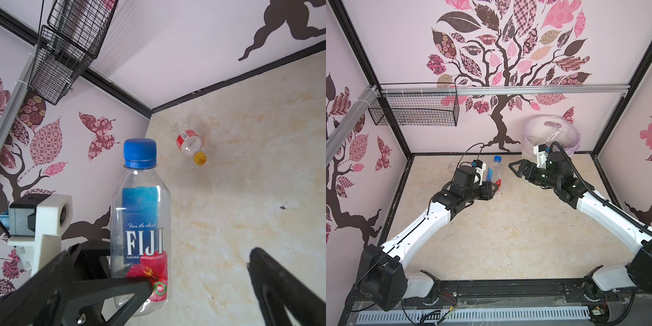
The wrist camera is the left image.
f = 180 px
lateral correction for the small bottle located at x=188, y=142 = right
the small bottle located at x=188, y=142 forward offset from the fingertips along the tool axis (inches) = 15.0
